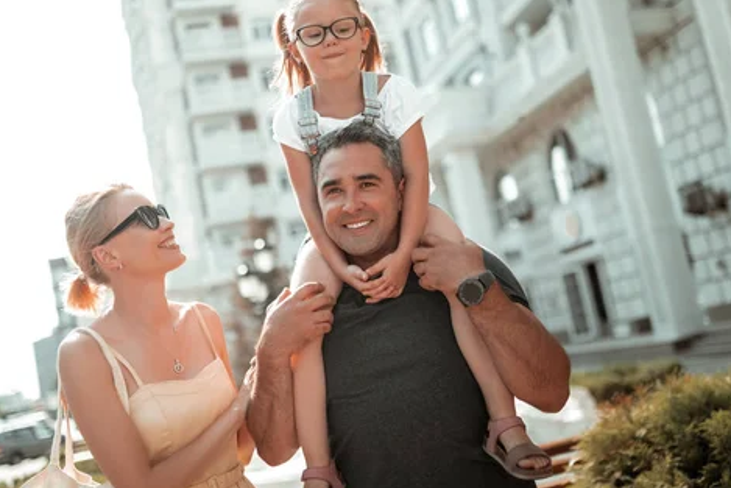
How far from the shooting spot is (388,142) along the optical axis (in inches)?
101

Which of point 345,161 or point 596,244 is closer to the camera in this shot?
point 345,161

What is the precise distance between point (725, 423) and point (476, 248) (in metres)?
1.77

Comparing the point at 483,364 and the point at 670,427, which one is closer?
the point at 483,364

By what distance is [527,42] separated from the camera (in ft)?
53.1

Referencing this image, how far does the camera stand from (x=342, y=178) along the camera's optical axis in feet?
7.86

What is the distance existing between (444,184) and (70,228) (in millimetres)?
19441

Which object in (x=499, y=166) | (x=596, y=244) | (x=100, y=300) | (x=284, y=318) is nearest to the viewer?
(x=284, y=318)

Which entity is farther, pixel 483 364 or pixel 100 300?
pixel 100 300

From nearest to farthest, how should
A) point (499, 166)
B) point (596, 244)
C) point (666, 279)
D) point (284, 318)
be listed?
point (284, 318), point (666, 279), point (596, 244), point (499, 166)

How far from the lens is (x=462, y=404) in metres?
2.35

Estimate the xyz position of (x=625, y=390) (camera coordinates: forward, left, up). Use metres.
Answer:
(10.75, -3.37, -1.90)

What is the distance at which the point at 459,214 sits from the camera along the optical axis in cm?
1876

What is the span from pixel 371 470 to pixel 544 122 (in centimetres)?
1704

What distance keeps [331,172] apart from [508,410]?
85cm

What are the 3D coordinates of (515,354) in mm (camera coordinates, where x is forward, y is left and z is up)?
(2340, -422, -312)

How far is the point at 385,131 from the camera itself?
8.54ft

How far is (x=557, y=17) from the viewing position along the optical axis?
594 inches

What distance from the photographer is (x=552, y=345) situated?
2.40 metres

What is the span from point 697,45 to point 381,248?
43.1 ft

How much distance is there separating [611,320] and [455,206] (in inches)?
169

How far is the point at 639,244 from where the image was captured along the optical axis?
14.1m

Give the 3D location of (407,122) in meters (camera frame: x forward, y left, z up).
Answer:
(2.64, -0.13, 0.39)
